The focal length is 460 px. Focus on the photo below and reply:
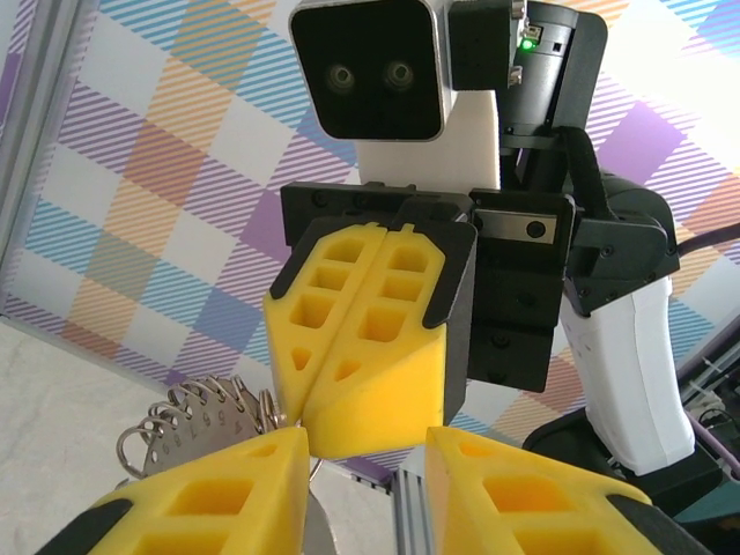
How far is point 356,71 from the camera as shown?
0.129m

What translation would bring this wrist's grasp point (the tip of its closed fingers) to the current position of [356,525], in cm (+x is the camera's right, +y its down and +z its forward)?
(-1.1, 33.6, 58.6)

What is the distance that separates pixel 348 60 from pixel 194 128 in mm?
526

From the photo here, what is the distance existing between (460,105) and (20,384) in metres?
0.658

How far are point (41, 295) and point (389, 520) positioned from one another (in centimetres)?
64.7

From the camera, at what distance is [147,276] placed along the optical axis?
2.229 feet

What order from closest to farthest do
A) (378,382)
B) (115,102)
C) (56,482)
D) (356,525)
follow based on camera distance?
(378,382) < (56,482) < (115,102) < (356,525)

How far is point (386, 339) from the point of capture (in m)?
0.114

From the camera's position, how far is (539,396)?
0.771 metres

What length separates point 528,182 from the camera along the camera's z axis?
0.234 metres

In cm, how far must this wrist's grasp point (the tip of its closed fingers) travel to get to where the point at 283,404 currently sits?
2.2

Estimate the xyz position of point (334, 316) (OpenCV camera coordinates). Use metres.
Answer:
(-0.007, 0.009, 0.115)

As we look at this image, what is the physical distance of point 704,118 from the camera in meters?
0.577

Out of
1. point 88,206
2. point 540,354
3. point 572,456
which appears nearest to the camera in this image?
point 540,354

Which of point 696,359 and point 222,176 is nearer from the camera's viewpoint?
point 222,176

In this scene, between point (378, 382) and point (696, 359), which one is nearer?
point (378, 382)

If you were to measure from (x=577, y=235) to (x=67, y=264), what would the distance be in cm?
70.8

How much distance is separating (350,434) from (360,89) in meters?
0.096

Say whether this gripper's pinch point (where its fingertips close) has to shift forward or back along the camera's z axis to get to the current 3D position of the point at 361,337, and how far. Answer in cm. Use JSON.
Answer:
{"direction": "forward", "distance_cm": 1.8}

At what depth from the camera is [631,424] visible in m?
0.313

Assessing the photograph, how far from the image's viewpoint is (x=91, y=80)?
1.847 feet

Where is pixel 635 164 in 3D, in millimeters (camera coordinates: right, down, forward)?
(365, -153, 604)

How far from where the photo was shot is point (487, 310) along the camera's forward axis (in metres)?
0.159

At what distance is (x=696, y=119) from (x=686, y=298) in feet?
0.879

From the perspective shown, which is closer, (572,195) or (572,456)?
(572,195)

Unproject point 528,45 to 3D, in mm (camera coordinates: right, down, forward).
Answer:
(68, -96, 185)

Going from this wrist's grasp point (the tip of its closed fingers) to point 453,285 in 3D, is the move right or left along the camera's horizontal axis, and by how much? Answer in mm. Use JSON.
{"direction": "right", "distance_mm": 22}
